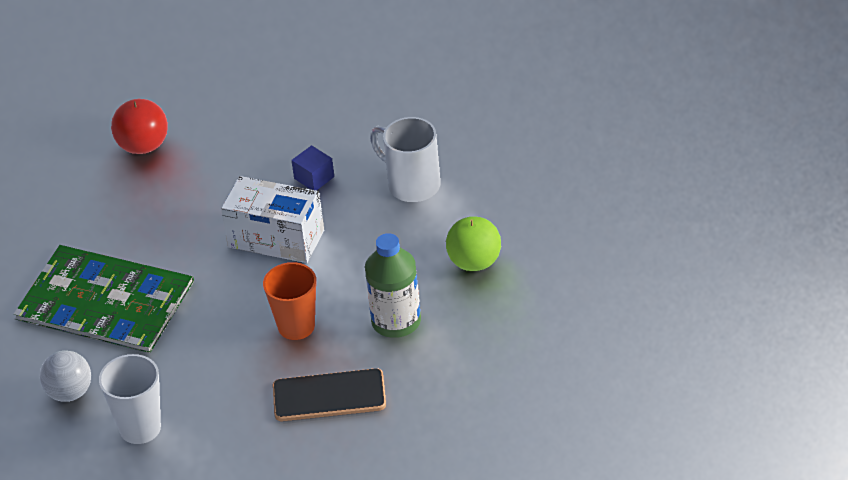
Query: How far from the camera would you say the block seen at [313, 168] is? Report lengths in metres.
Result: 3.7
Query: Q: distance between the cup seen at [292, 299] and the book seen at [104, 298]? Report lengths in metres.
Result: 0.3
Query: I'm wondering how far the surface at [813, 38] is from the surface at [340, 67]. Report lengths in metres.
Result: 0.7
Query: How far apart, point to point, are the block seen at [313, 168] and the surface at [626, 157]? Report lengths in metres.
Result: 0.4
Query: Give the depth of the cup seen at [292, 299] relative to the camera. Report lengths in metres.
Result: 3.5
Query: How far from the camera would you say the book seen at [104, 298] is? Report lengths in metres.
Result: 3.6
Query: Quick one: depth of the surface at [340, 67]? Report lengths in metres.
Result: 3.9
